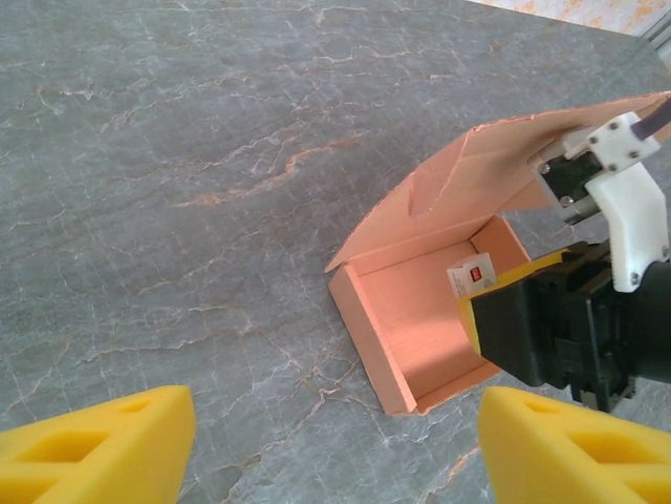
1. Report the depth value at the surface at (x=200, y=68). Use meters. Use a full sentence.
The distance between the lens and the surface at (x=200, y=68) is 0.358 m.
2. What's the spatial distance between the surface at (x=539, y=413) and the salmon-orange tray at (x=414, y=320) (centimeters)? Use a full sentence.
The Euclidean distance from the surface at (x=539, y=413) to the salmon-orange tray at (x=414, y=320) measures 24.4 cm.
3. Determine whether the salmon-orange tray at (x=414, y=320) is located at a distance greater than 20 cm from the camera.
Yes.
